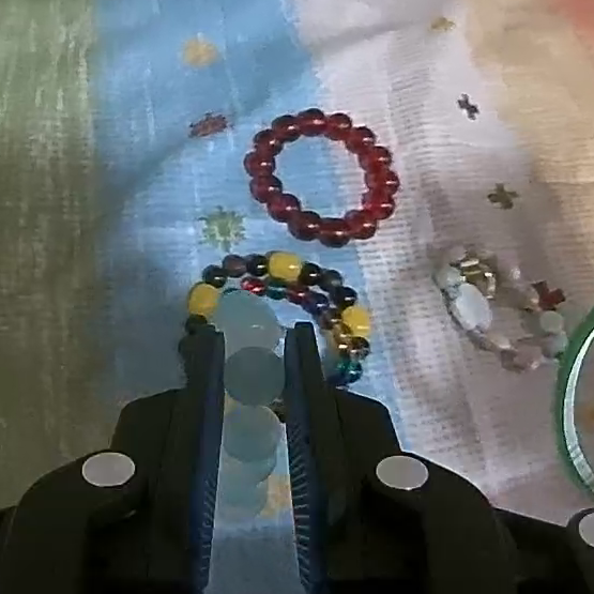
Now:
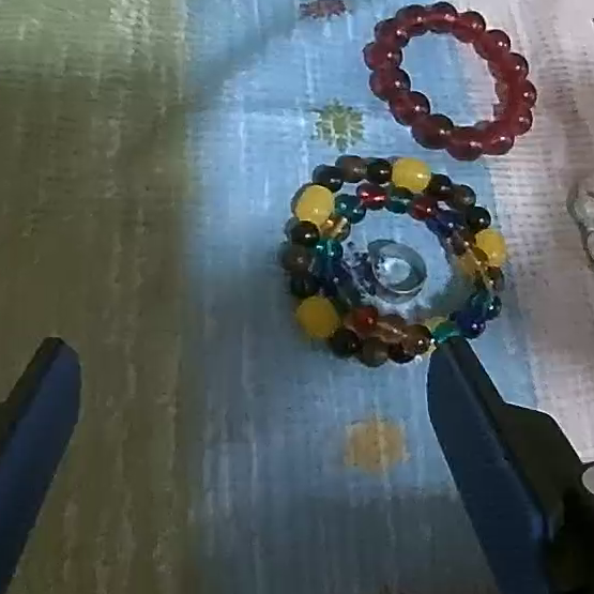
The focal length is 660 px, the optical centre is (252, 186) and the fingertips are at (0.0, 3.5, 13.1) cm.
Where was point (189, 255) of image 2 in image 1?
[104, 352]
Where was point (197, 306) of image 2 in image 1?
[112, 393]
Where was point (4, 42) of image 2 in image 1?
out of view
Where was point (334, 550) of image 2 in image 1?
[237, 581]
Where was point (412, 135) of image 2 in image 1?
[288, 230]
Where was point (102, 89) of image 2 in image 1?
[28, 216]
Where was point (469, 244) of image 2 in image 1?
[336, 320]
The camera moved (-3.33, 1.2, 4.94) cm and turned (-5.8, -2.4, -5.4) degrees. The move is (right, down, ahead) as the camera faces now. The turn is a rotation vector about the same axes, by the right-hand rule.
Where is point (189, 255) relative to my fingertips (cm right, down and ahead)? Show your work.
Same point in image 1: (104, 352)
Lens distortion: too large to triangulate
Estimated depth ≈ 21.7 cm
Right of the camera = (x − centre x) × depth / focal length = (189 − 252) × 21.7 / 660 = -2.1 cm
Down from the camera = (y − centre y) × depth / focal length = (255 − 186) × 21.7 / 660 = 2.3 cm
Offset = (right, down, depth) − fingertips = (-2.1, 2.3, 21.7) − (0.0, 3.5, 13.1) = (-2.1, -1.2, 8.6) cm
Would the fingertips close on that exact spot? no
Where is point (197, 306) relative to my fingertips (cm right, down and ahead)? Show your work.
Same point in image 1: (112, 393)
Lens distortion: too large to triangulate
Estimated depth ≈ 20.8 cm
Right of the camera = (x − centre x) × depth / focal length = (197 − 252) × 20.8 / 660 = -1.7 cm
Down from the camera = (y − centre y) × depth / focal length = (306 − 186) × 20.8 / 660 = 3.8 cm
Offset = (right, down, depth) − fingertips = (-1.7, 3.8, 20.8) − (0.0, 3.5, 13.1) = (-1.7, 0.3, 7.7) cm
Would the fingertips close on that exact spot? no
